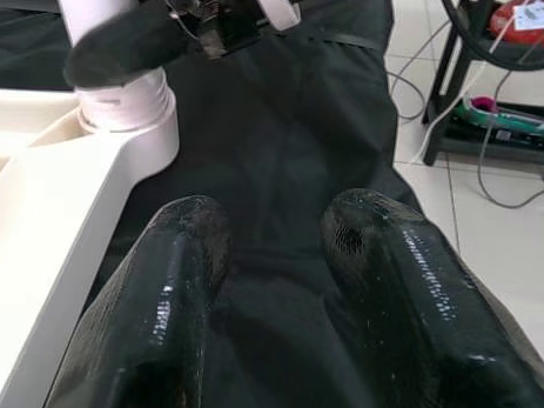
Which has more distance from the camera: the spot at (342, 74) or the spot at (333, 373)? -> spot at (342, 74)
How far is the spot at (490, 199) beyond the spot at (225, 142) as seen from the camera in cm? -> 80
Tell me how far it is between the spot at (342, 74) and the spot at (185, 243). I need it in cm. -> 31
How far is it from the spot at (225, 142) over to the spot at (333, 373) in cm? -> 16
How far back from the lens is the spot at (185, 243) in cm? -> 7
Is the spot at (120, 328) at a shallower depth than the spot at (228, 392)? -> Yes.
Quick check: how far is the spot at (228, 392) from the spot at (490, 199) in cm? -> 104
